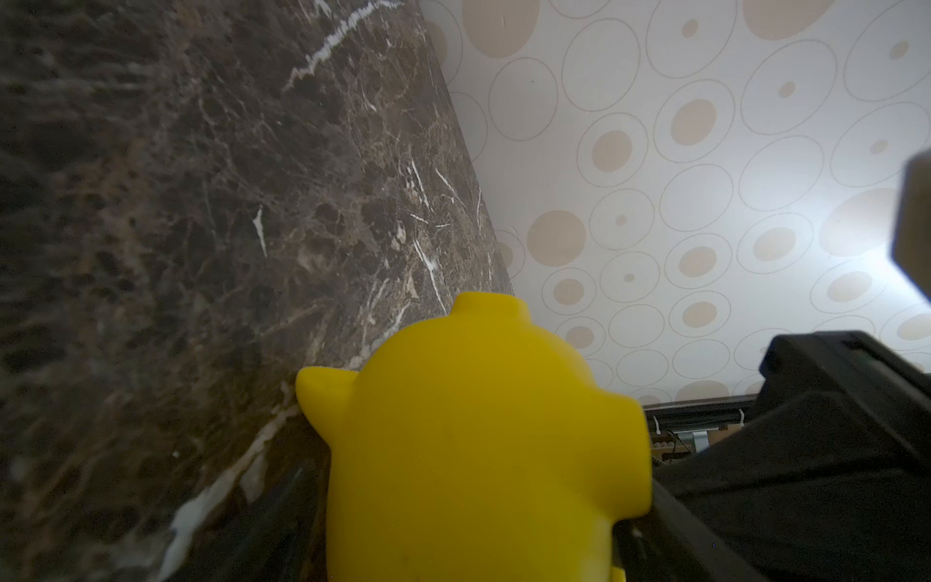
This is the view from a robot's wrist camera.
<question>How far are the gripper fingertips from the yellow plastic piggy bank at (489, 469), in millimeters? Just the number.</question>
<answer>17</answer>
